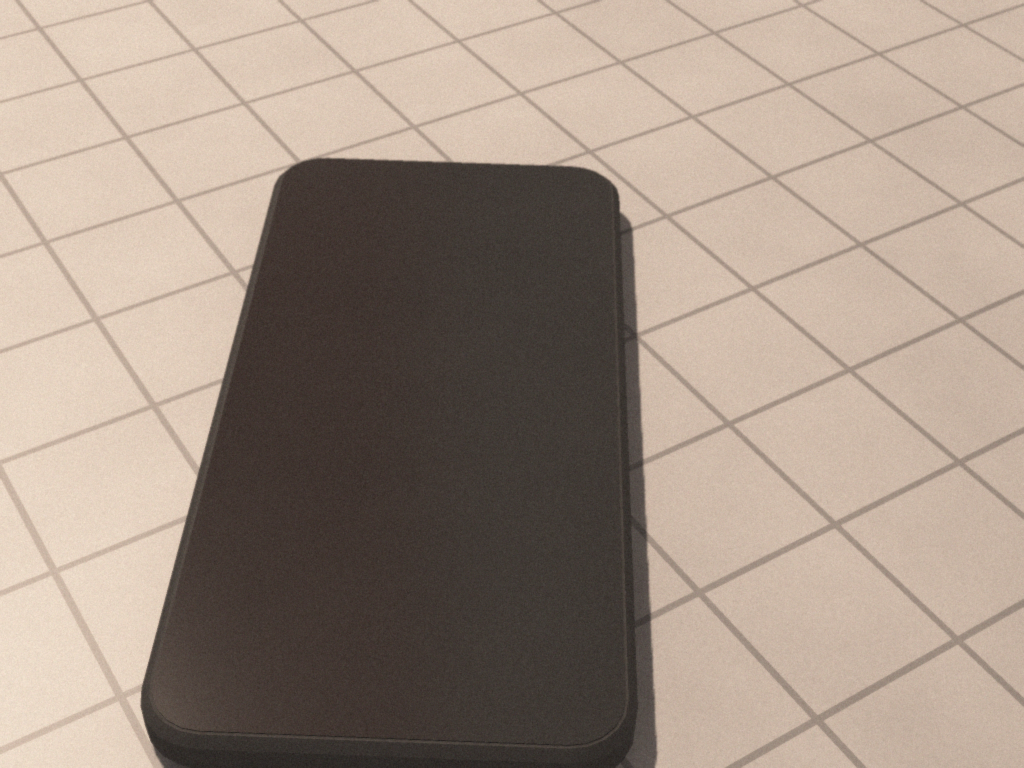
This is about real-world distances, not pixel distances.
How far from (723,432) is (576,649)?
65mm

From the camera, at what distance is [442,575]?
0.797 ft

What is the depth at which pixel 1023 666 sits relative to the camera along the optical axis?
0.793ft

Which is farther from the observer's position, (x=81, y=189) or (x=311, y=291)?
(x=81, y=189)

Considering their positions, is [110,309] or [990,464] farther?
[110,309]

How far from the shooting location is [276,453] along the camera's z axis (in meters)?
0.263

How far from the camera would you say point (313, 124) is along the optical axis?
35.7 centimetres

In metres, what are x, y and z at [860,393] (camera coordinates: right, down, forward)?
(0.067, 0.002, 0.290)

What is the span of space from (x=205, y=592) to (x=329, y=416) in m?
0.044

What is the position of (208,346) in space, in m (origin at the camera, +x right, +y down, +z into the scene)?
(-0.059, -0.007, 0.296)

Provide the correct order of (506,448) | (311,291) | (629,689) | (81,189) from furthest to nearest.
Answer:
(81,189)
(311,291)
(506,448)
(629,689)

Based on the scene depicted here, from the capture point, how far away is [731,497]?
269 mm

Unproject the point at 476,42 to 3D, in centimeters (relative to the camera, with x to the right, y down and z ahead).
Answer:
(-0.9, -8.7, 38.8)

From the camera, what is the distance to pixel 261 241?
31.0cm

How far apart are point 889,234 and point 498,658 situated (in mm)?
149

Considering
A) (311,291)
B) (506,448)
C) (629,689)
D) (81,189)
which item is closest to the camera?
(629,689)

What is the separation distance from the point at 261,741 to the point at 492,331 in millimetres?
98

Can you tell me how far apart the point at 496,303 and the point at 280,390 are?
0.047 metres

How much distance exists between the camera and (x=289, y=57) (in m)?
0.380

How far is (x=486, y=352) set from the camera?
0.284m

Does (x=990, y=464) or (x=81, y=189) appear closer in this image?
(x=990, y=464)

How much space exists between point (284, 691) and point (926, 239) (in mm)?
178

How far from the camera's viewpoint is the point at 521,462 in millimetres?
262
